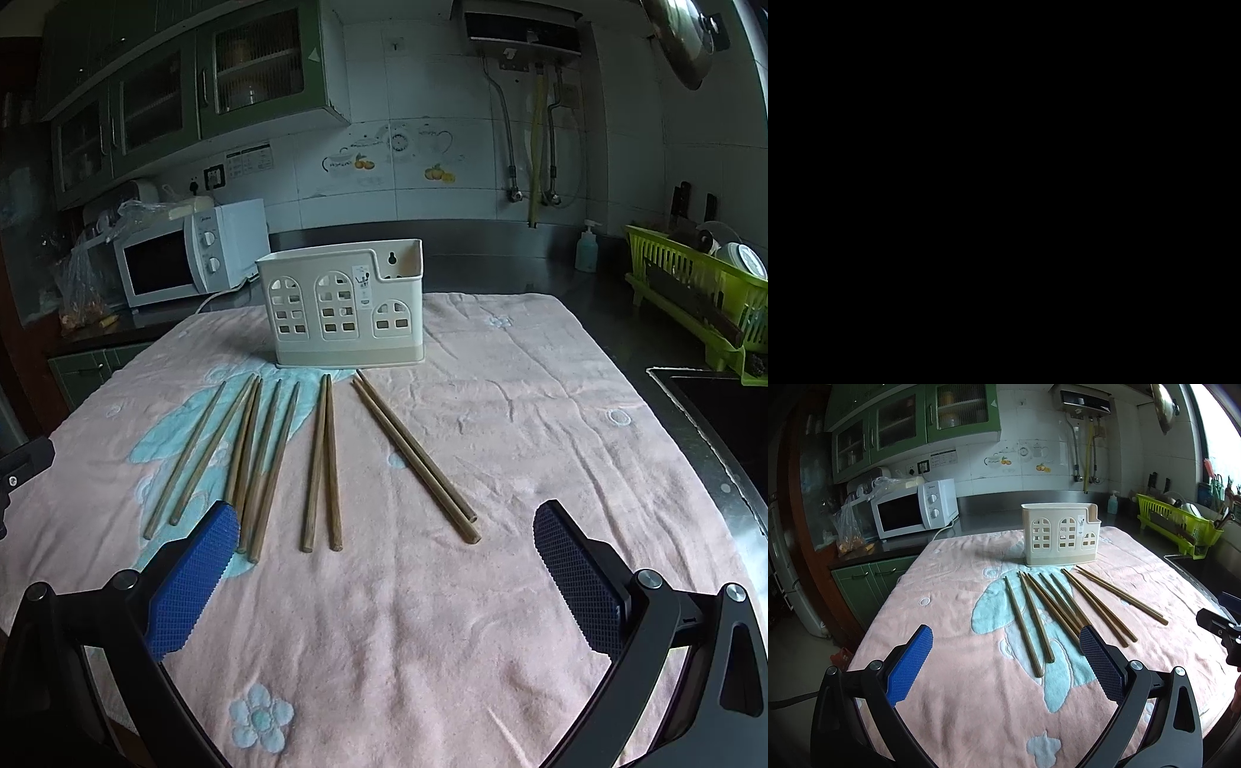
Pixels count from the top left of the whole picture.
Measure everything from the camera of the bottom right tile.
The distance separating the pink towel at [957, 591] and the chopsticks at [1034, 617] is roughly 17.1 cm.
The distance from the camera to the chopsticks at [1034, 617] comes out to 29.6 cm.
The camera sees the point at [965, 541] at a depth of 62.8 cm.
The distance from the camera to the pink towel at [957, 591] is 37.1 cm.
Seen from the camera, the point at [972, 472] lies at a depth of 102.3 cm.
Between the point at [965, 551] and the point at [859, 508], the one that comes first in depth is the point at [965, 551].
